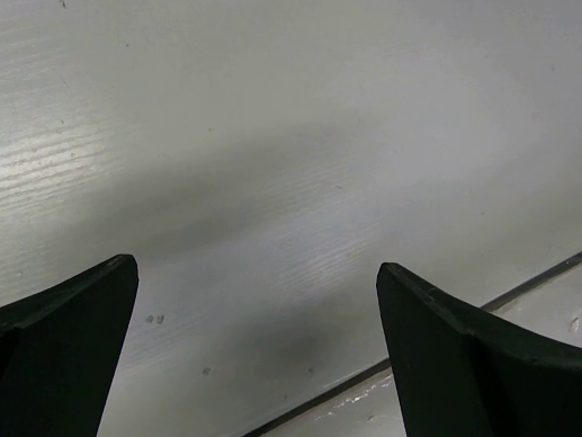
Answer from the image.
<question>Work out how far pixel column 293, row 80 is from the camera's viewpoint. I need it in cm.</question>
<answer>Looks like 24.0 cm.</answer>
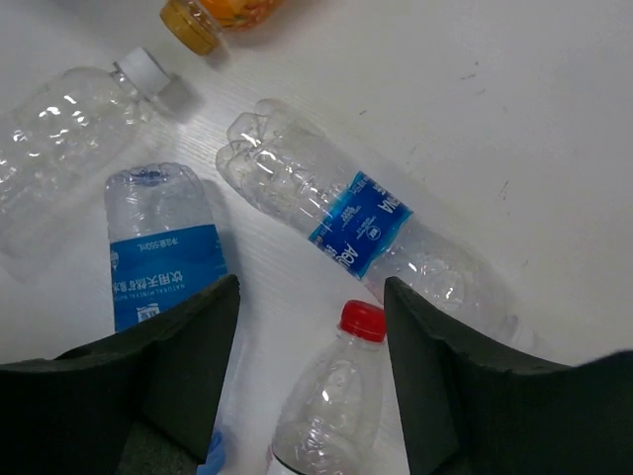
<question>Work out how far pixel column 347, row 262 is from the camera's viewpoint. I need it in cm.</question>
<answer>Looks like 23.9 cm.</answer>
